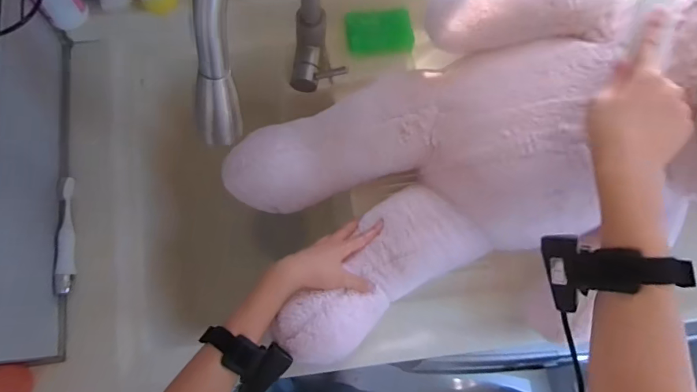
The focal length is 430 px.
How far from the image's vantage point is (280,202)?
62.8 centimetres

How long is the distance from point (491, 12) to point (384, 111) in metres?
0.169

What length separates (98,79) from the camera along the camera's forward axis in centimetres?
68.4

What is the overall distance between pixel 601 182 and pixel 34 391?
701mm

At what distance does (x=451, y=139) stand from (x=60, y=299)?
580 millimetres

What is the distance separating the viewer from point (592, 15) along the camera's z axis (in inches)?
20.75

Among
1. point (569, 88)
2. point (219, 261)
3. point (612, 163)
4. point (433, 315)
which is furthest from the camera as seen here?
point (219, 261)

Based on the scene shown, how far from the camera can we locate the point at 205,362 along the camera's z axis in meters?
0.436

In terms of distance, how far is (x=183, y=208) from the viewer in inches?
31.95

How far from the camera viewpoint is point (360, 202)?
694 millimetres

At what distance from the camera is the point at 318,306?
0.502 meters

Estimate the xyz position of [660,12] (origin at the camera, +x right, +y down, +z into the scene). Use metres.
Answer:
(0.282, -0.167, 0.441)

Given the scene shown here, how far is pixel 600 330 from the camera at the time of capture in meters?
0.401

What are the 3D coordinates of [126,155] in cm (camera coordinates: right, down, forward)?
(-34.8, -6.4, 64.3)

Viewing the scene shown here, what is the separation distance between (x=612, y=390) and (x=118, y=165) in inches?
26.03

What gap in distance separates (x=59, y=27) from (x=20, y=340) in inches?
19.28

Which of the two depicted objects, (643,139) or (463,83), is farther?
(463,83)

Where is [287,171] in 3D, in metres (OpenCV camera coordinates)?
(-0.090, -0.035, 0.614)

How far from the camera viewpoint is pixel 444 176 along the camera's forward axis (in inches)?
23.30

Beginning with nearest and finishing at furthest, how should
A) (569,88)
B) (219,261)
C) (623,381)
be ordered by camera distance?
(623,381) < (569,88) < (219,261)

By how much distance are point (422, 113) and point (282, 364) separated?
1.189 ft

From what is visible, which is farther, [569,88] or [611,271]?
[569,88]

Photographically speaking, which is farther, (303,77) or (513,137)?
(303,77)
